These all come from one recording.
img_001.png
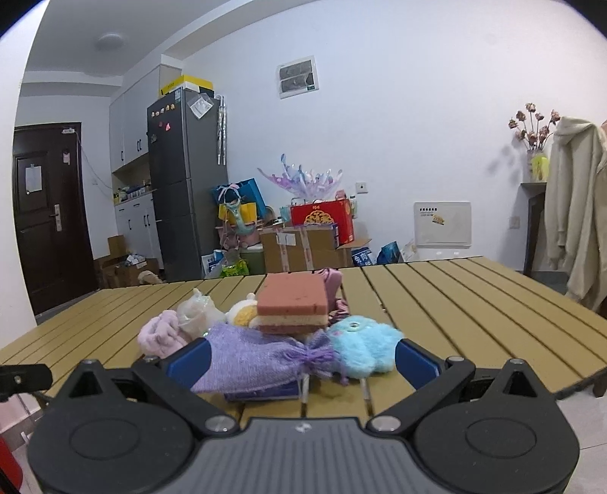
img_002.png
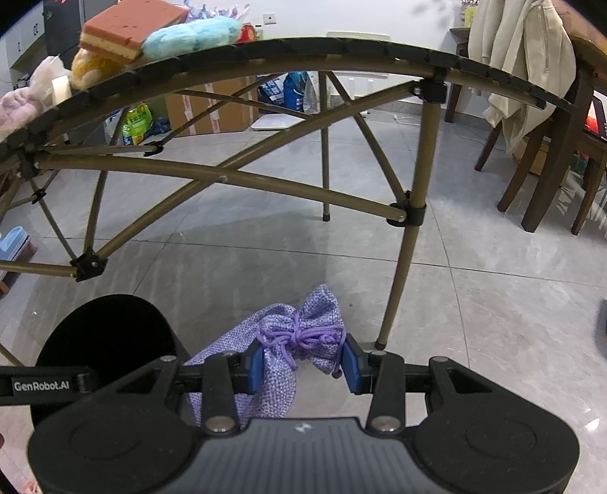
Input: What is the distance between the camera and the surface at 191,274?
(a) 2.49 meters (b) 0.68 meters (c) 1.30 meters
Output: (b) 0.68 meters
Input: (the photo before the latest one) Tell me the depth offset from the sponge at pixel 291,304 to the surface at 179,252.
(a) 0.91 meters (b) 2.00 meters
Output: (b) 2.00 meters
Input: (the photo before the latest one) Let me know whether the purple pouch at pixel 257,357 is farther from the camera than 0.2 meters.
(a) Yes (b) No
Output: (a) Yes
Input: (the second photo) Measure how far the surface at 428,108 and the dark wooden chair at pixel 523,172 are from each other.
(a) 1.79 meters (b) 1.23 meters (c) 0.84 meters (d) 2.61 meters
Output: (c) 0.84 meters
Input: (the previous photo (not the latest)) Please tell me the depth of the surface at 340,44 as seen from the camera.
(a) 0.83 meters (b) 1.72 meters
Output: (b) 1.72 meters
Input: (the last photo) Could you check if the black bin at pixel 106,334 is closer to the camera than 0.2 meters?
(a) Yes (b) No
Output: (b) No
